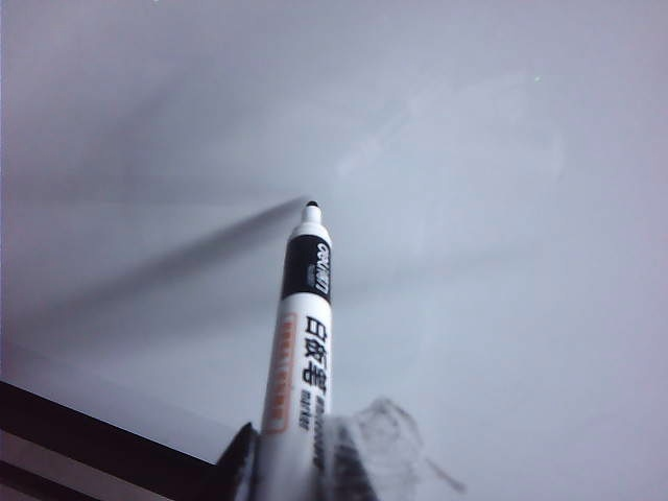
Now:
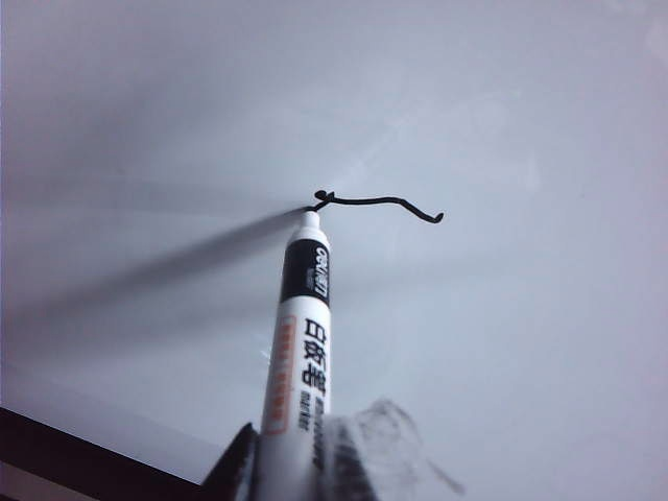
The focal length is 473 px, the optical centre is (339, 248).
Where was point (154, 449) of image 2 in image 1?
[176, 433]
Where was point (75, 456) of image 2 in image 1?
[101, 439]
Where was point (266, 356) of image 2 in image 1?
hidden
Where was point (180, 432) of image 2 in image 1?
[199, 418]
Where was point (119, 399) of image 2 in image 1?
[140, 385]
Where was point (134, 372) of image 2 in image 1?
[152, 359]
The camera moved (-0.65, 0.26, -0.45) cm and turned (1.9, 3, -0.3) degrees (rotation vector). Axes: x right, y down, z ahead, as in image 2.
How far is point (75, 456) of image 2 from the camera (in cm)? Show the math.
Same point in image 1: (101, 439)
Lens distortion: small
Corrected for the turn = (101, 439) rotated by (-1.9, -3, 0.3) degrees = (64, 462)
Parallax in x = 64 - 75 = -11 px
Pixels from centre = 64 - 339 = -275 px
Depth = (focal length × move right - pixels from centre × move ahead) / parallax = (473 × (-0.65) - (-275) × (-0.45)) / (-11) = (-307.45 - 123.75) / (-11) = -431.2 / (-11) = 39.2 cm
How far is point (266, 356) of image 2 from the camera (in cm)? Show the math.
Same point in image 1: hidden, so can't triangulate
Estimated depth ≈ 25.3 cm
